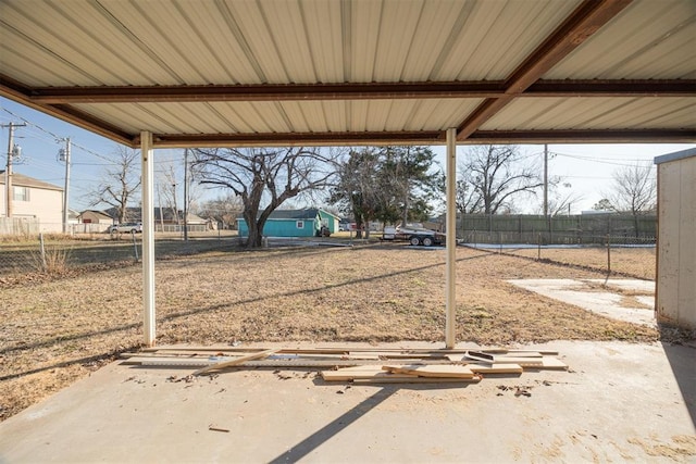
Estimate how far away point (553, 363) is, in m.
3.064
